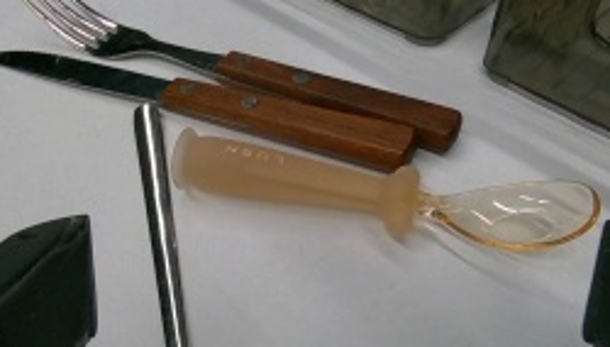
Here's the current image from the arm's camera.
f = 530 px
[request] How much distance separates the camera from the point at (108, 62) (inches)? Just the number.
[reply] 9.2
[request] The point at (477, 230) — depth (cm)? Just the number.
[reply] 16.0
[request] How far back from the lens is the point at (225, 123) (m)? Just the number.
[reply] 0.197
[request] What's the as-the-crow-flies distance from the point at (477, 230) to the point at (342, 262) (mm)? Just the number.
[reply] 41
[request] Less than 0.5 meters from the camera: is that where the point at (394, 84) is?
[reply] yes
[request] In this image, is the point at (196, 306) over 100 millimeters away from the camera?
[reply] yes
